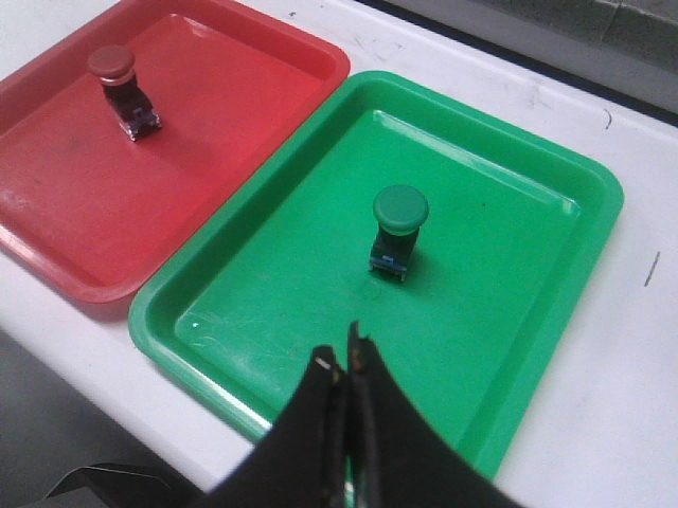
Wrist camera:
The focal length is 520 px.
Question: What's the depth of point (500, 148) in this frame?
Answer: Roughly 45.9 centimetres.

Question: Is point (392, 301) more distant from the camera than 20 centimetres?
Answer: Yes.

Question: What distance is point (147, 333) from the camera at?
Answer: Roughly 35.4 centimetres.

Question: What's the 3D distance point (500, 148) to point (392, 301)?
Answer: Roughly 17.4 centimetres.

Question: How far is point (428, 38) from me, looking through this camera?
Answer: Roughly 56.6 centimetres.

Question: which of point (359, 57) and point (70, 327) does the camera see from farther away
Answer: Point (359, 57).

